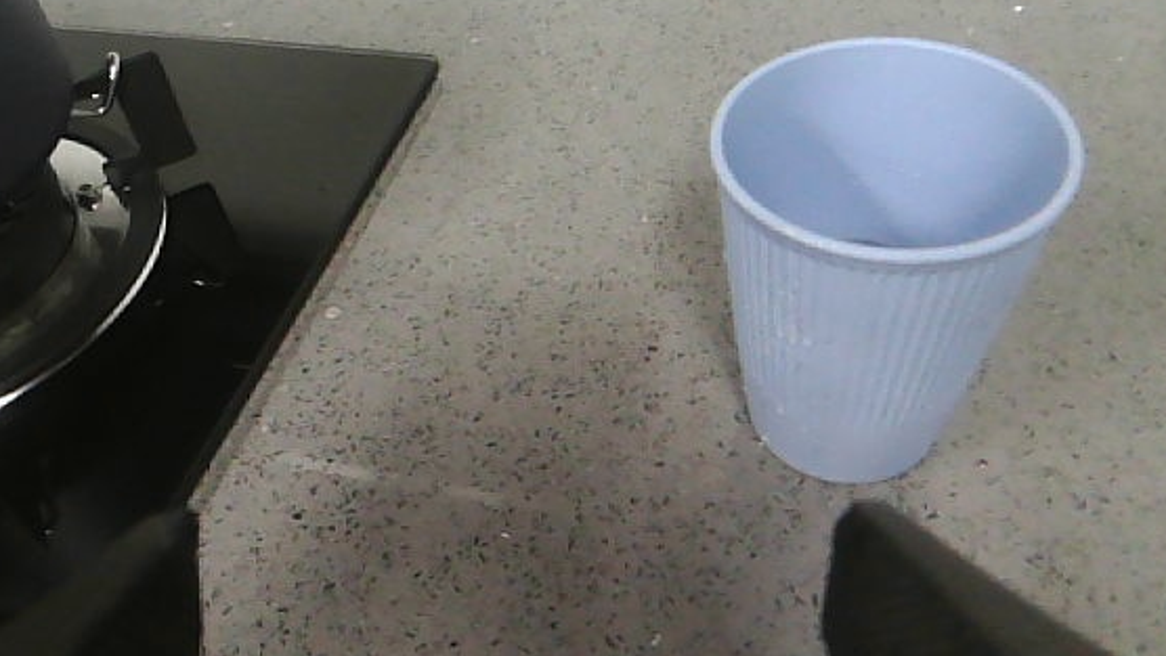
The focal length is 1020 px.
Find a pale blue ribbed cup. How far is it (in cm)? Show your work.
Pixel: (898, 172)
Edge pixels: (751, 417), (955, 46)
Apparent span = √((955 − 751)² + (417 − 46)²) = 423 px
Real span ≈ 11.5 cm
Depth = focal length × real span / apparent span = 1020 × 11.5 / 423 = 27.7 cm
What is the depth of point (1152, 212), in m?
0.36
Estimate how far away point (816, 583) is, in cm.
28.1
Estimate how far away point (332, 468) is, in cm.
32.8
